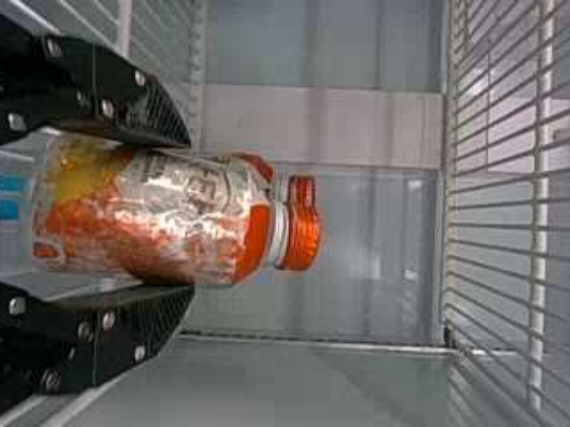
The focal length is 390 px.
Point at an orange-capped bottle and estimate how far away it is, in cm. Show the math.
Pixel: (150, 216)
Endpoints: (35, 197), (320, 245)
Size in the image = sqrt((320 - 35)^2 + (245 - 197)^2) = 289 px
Actual size: about 13.0 cm
Distance = focal length * actual size / size in the image = 390 * 13.0 / 289 = 17.5 cm
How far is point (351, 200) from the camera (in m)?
0.438
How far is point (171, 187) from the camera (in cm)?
16.7
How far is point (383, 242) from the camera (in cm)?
43.9
